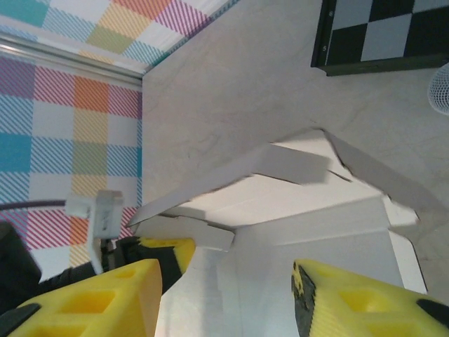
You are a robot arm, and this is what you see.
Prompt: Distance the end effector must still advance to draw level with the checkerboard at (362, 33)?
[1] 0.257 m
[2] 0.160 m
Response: 1

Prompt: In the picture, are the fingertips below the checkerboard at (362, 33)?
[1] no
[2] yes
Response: 2

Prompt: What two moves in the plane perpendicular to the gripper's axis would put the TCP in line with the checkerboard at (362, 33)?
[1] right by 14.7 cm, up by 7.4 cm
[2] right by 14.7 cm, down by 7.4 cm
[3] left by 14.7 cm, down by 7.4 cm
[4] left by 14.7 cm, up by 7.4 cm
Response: 1

